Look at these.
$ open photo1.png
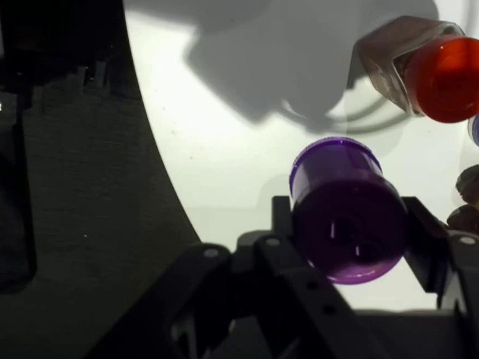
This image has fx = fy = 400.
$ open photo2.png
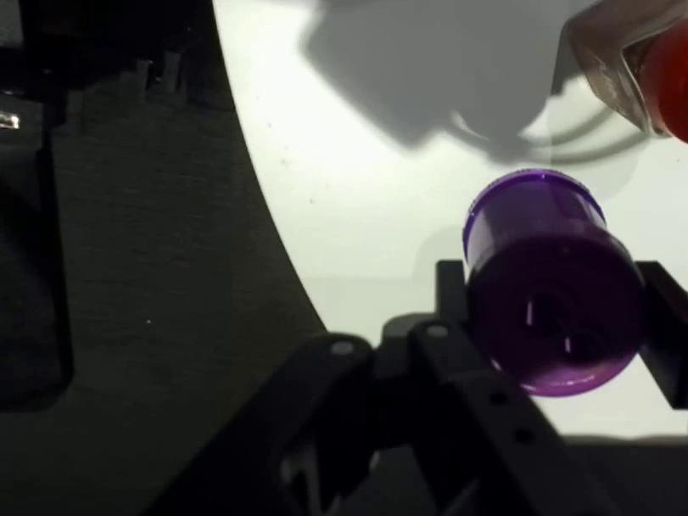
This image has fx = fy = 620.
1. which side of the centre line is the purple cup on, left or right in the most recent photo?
right
